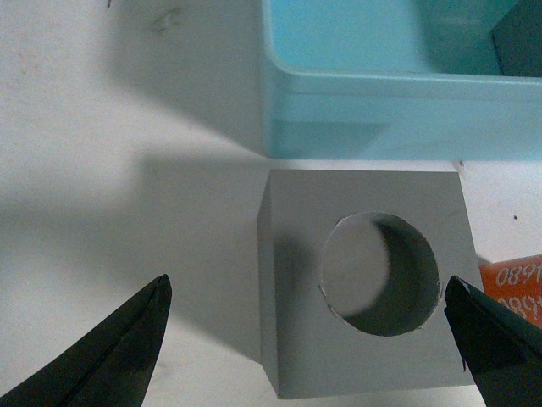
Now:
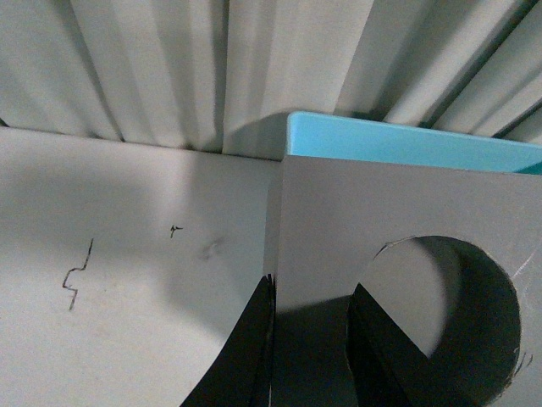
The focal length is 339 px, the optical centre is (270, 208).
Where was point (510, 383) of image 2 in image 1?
moved
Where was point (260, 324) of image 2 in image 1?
on the gripper
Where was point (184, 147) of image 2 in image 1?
out of view
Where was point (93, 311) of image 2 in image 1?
[12, 97]
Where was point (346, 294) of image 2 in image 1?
on the gripper
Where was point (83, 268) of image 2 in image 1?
out of view
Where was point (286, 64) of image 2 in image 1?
out of view
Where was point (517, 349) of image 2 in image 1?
moved
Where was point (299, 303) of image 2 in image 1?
moved
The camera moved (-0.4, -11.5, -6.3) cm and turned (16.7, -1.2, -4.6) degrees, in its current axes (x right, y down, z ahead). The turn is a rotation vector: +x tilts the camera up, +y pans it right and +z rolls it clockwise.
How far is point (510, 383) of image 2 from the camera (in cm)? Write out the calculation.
In image 1: it moved, so can't triangulate
Estimated depth ~ 9.5 cm
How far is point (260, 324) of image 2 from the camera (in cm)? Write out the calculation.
In image 1: it moves with the camera, so can't triangulate
Estimated depth ~ 7.7 cm
